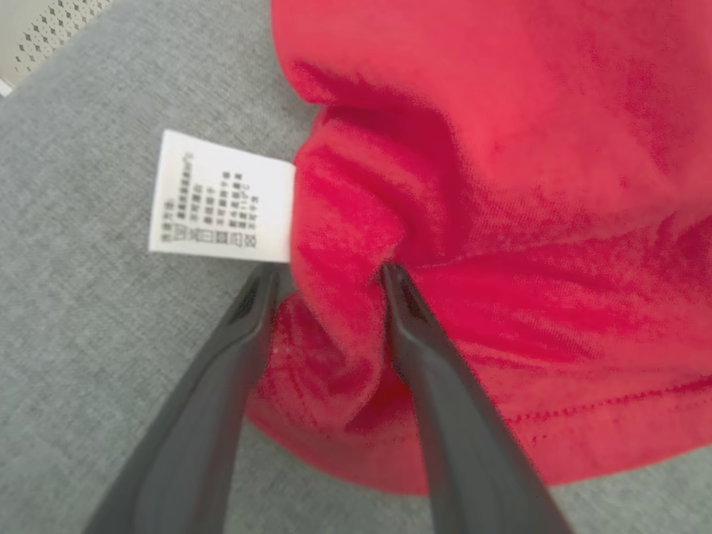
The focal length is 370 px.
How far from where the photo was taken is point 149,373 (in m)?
0.08

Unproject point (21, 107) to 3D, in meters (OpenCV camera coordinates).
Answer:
(-0.092, -0.044, 0.086)

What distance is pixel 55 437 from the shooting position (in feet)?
0.26

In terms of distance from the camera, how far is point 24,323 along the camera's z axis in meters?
0.08

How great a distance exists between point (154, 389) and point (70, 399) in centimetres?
2.1

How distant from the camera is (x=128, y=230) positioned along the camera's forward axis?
87mm

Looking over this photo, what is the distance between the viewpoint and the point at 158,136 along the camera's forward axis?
0.298 ft

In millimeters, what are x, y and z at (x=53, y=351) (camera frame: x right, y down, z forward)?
(-75, 21, 81)

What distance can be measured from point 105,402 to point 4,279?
0.04 metres

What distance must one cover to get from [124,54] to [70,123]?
2.5 cm

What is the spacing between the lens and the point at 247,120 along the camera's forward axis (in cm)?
9.5

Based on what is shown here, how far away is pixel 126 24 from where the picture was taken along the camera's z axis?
93 millimetres

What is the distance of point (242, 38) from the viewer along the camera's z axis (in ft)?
0.32

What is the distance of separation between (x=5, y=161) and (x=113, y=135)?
1.18 inches

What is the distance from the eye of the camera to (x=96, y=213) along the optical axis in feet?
0.28

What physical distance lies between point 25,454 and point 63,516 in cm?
1.8

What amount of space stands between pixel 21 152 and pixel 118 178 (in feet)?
0.09

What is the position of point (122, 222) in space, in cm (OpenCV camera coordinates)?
(-6.1, -1.2, 8.7)
